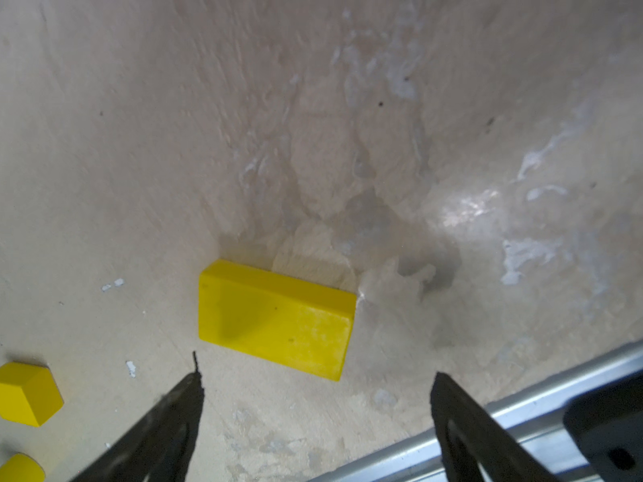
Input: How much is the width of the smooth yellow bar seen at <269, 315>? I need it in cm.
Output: 3.2cm.
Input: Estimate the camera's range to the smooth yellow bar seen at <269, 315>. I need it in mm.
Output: 102mm.
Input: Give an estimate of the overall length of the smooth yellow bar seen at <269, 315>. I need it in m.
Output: 0.059m.
